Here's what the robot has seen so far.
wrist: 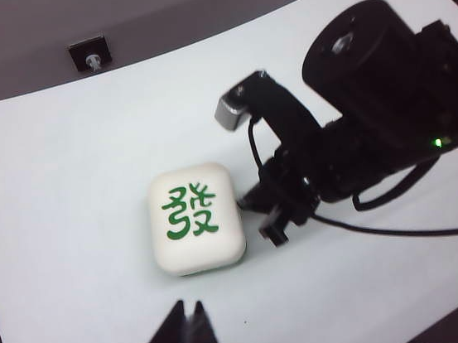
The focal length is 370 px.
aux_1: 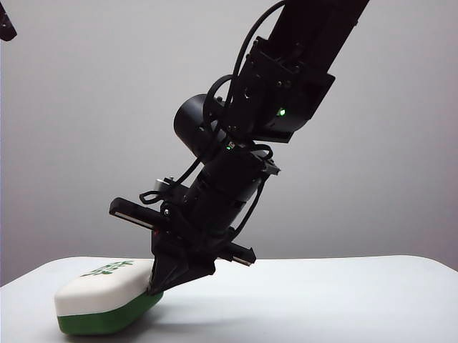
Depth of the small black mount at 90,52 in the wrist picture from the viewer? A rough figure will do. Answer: ~89 centimetres.
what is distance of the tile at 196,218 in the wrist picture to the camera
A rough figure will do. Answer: ~37 centimetres.
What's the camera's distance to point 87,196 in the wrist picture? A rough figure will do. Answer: ~43 centimetres.
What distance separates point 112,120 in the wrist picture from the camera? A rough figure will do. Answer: ~47 centimetres.
